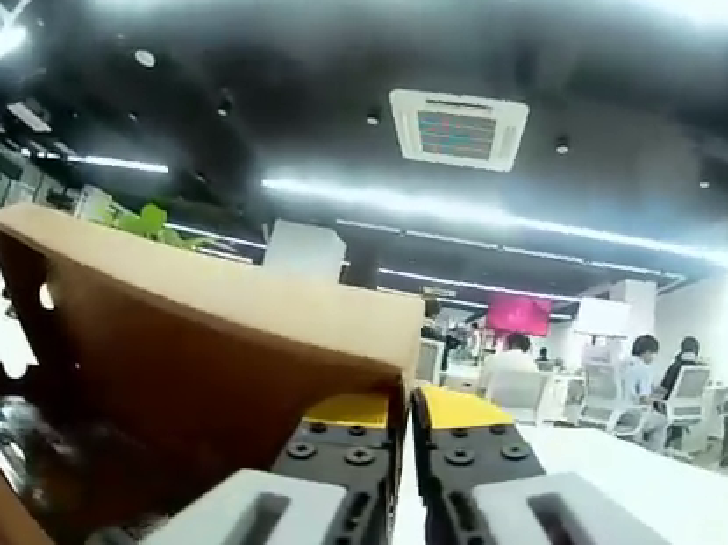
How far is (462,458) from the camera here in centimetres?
7.1

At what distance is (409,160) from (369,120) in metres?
0.63

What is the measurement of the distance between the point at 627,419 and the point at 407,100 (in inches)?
119.49

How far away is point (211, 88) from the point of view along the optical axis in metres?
2.76

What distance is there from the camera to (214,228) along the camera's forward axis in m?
5.24

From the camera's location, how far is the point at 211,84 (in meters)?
2.73

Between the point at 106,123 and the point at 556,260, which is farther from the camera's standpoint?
the point at 556,260

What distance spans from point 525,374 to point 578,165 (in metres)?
1.85

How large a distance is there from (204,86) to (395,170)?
201.4 centimetres

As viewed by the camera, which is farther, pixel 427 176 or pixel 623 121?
pixel 427 176

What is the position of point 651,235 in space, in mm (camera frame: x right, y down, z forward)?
(3496, -331, 3509)

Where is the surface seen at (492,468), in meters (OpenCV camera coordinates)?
(0.025, 0.042, 0.066)

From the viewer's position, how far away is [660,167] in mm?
2373

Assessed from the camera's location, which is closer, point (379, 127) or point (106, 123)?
point (379, 127)

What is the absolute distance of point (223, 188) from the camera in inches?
189.05

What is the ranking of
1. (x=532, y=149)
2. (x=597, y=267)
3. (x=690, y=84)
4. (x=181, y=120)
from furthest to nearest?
1. (x=597, y=267)
2. (x=181, y=120)
3. (x=532, y=149)
4. (x=690, y=84)

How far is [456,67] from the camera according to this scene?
82.46 inches

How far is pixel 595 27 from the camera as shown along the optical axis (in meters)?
1.46

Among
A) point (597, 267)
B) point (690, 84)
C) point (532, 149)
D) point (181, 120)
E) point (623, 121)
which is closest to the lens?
point (690, 84)

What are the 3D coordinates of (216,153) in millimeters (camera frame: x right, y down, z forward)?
(-1738, -1329, 3897)

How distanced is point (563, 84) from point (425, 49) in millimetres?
971

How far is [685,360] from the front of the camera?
2412 mm

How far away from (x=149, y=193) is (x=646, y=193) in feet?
22.35
